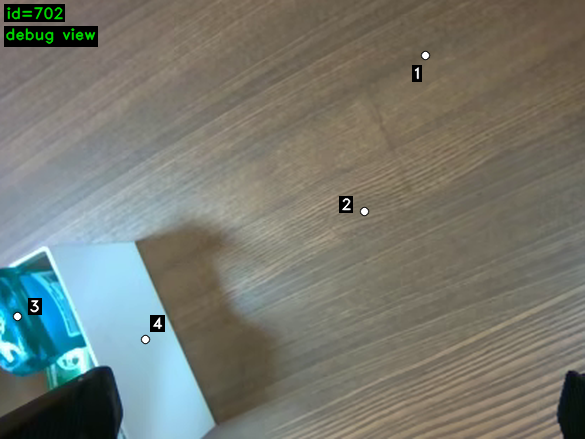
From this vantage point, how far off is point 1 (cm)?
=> 37.2 cm
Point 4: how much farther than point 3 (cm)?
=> 6.7 cm
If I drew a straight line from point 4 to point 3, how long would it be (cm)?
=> 9.7 cm
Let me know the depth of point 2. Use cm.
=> 38.5 cm
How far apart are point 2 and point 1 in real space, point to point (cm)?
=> 13.9 cm
